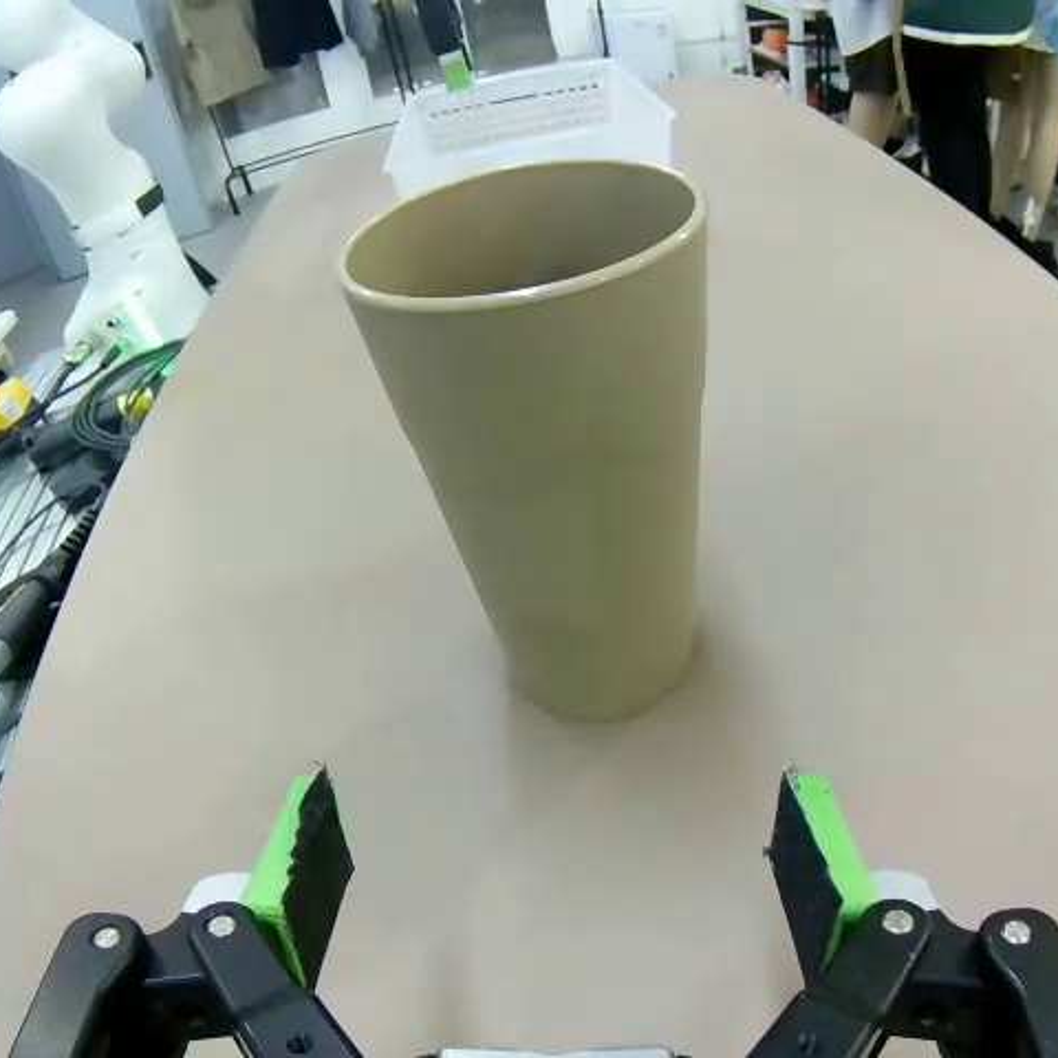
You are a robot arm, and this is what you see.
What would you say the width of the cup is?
7.1 centimetres.

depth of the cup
16.7 centimetres.

